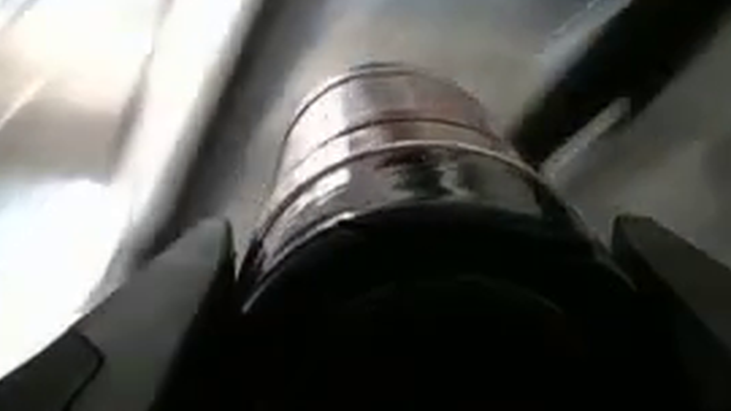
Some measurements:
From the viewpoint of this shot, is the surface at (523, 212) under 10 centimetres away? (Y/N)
Y
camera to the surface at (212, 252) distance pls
9.5 centimetres
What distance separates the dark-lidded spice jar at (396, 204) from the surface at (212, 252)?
2.3 centimetres
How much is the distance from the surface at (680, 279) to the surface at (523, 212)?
1.7 centimetres
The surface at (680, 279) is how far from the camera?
8.6 centimetres
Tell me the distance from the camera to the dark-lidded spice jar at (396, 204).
8.3 centimetres
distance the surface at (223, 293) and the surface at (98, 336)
1.7 centimetres
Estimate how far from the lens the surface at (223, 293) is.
8.9 centimetres
